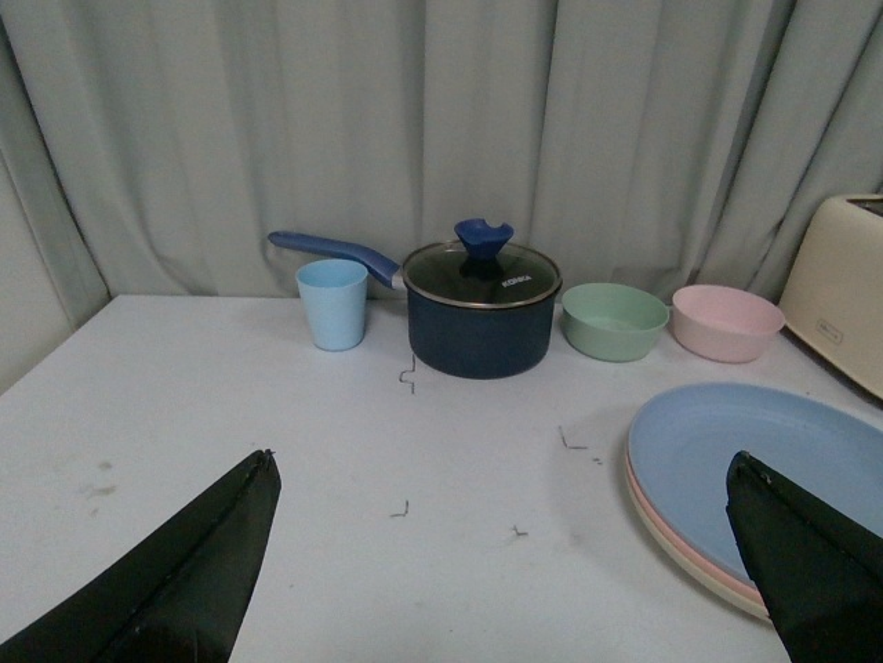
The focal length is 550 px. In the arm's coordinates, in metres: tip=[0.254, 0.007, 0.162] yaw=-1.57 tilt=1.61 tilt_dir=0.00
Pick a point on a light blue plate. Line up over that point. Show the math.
Light blue plate: at (691, 428)
Where the gripper would land: below the image
Error right in the image ≈ 0.221 m
Error up in the image ≈ 0.307 m
Image right, in the arm's axes = (cos(yaw), sin(yaw)) = (cos(-1.57), sin(-1.57)) = (0.001, -1.000)
Image up, in the arm's axes = (-sin(yaw), cos(yaw)) = (1.000, 0.001)
Move = error right * image right + error up * image up = 0.221 * (0.001, -1.000) + 0.307 * (1.000, 0.001) = (0.307, -0.221) m
Target = tip + move = (0.254, 0.007) + (0.307, -0.221) = (0.561, -0.214) m
Distance to move = sqrt(0.307^2 + (-0.221)^2) = 0.378 m
Lined up before moving (within 0.02 m)? 0.378 >= 0.02, so no
